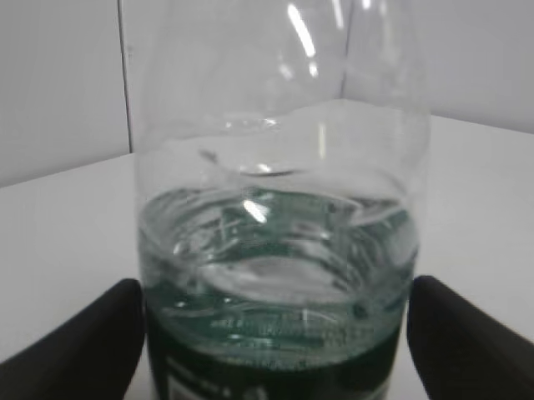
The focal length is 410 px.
From the tips of the fingers, how far forward along the approach axis is the bottle at (280, 150)? No need to be exact. Answer: Roughly 12 in.
Gripper pointing at the bottle at (280, 150) with under 1 in of offset from its axis? (Y/N) Answer: N.
